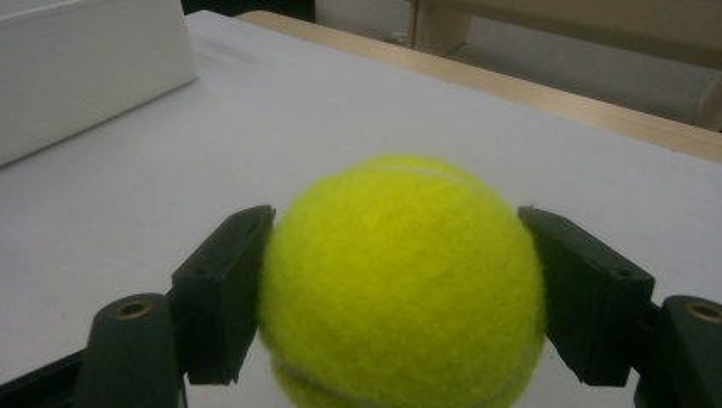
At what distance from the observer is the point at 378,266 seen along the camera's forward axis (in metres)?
0.073

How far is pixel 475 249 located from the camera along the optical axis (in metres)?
0.074

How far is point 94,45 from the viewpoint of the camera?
0.961 ft

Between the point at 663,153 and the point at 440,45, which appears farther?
the point at 440,45

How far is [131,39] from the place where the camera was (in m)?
0.313

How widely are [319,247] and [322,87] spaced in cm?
32.3

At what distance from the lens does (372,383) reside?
71mm

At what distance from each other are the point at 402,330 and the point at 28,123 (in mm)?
346

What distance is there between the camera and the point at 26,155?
29.1cm

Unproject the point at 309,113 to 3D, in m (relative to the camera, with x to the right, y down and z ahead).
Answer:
(-0.047, -0.084, 0.341)

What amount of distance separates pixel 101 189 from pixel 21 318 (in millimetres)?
100

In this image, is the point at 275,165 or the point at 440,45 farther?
the point at 440,45

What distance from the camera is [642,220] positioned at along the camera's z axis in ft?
0.820

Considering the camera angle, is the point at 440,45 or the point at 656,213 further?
the point at 440,45

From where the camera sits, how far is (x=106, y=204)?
25.7cm

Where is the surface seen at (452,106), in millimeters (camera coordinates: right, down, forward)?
(87, -92, 350)

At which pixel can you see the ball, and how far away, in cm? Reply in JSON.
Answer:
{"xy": [401, 281], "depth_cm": 7.2}

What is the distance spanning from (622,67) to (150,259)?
231.7cm
